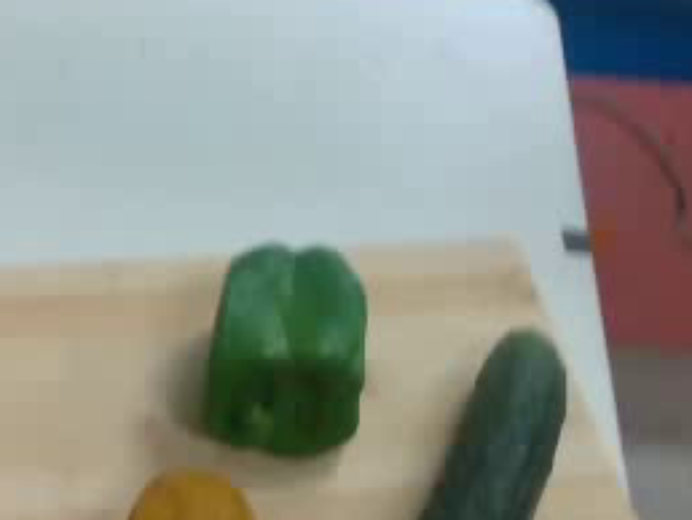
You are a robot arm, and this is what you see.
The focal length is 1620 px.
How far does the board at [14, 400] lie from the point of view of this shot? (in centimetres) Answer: Looks like 66.2 centimetres.
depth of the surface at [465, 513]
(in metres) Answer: It's roughly 0.620 metres from the lens.
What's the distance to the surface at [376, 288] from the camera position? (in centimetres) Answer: Somewhere near 74.2 centimetres.
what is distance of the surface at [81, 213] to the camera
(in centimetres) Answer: It's about 75.2 centimetres away.
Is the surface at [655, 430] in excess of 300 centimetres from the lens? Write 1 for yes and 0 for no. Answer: 0
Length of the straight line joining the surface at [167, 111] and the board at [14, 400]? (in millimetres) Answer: Roughly 210 millimetres.
